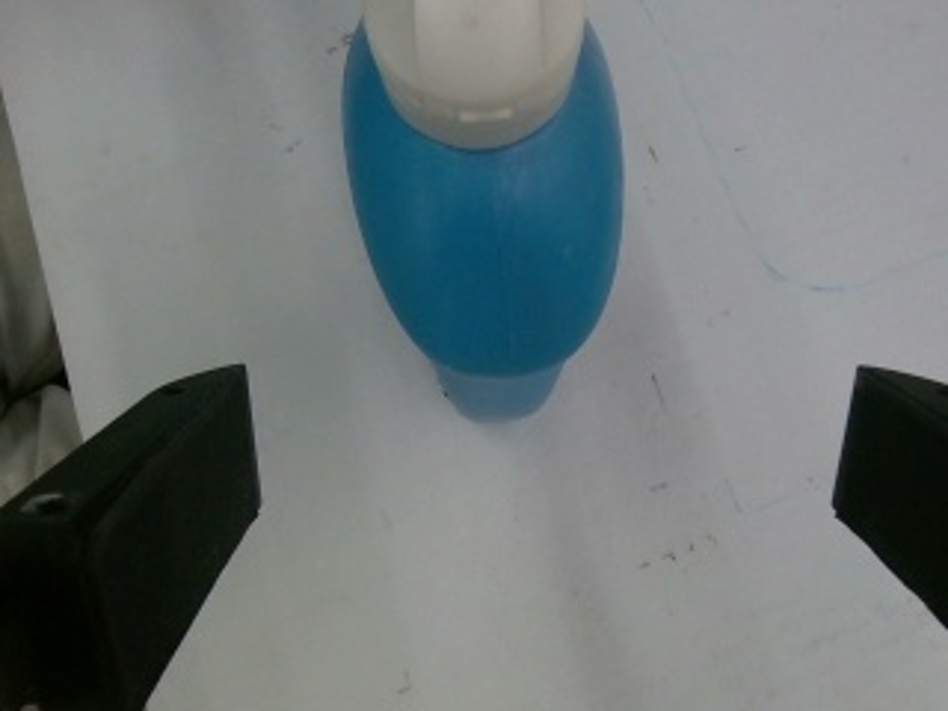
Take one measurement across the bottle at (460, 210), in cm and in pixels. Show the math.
Actual size ≈ 4.9 cm
Opposite edges: (356, 210), (620, 210)
Size in pixels = 620 − 356 = 264 px
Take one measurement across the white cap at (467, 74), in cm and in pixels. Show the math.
Actual size ≈ 2.8 cm
Opposite edges: (383, 74), (573, 74)
Size in pixels = 573 − 383 = 190 px
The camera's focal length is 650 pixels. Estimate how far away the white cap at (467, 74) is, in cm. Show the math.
Depth = focal length × actual size ÷ size in pixels = 650 × 2.8 ÷ 190 = 9.6 cm
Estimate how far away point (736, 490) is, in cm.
26.3
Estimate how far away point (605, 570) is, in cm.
25.9
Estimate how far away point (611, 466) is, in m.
0.27
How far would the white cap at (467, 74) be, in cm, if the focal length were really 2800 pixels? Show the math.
Depth = focal length × actual size ÷ size in pixels = 2800 × 2.8 ÷ 190 = 41.3 cm
